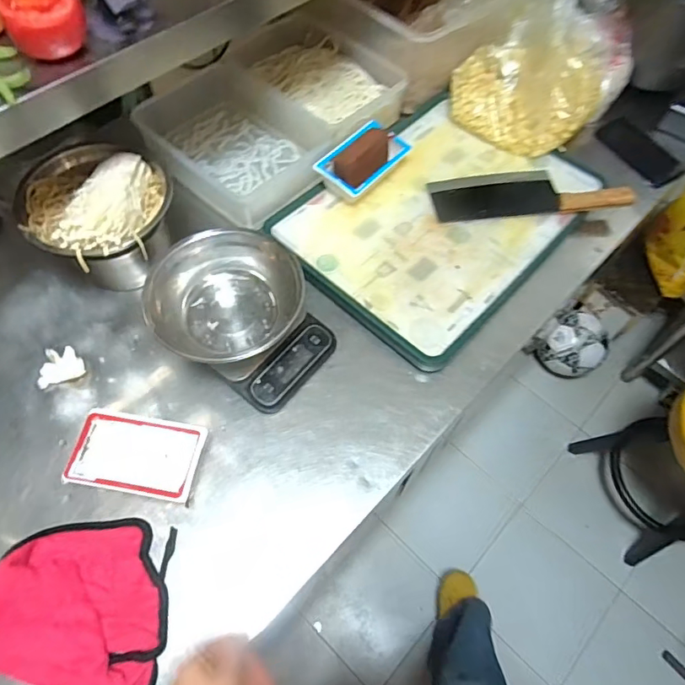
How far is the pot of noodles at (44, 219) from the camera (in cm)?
67.7
